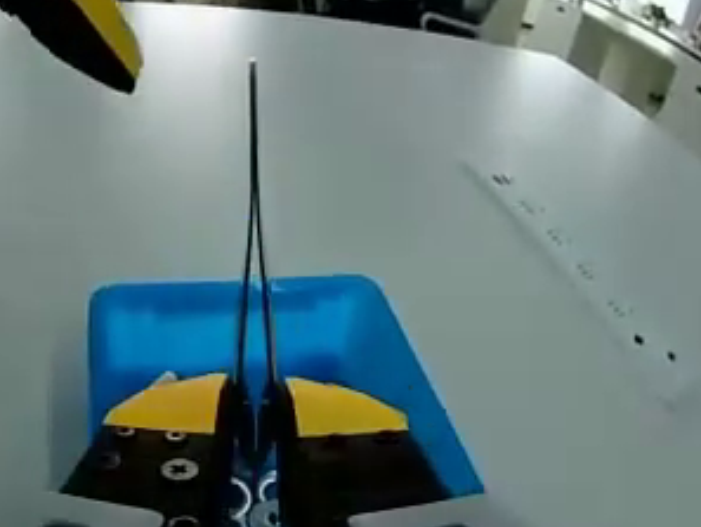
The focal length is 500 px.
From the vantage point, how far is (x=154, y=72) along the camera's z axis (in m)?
0.445

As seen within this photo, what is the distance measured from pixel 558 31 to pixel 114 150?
10.335 ft

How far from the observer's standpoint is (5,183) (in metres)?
0.269

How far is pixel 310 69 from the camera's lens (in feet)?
1.797

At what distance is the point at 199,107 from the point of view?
41.2 centimetres

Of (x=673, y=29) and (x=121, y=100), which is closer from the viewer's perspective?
(x=121, y=100)

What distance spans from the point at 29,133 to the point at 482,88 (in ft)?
1.880

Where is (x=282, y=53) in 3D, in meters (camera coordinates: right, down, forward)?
(-0.081, -0.258, 0.572)

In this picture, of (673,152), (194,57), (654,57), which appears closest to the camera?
(194,57)

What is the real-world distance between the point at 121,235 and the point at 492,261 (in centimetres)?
24.8

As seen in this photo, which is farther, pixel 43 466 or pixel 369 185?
pixel 369 185

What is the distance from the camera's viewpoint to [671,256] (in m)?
0.428

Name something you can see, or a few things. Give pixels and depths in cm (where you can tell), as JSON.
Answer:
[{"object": "tweezers", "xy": [253, 218]}, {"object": "container", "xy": [185, 320], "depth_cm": 19.6}]

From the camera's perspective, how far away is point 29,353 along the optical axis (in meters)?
0.196

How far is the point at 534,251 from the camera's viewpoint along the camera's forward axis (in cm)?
37.5

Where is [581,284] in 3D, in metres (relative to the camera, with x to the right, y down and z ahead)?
(0.177, 0.024, 0.355)

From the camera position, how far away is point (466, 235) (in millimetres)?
368

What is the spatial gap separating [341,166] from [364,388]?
22.0cm
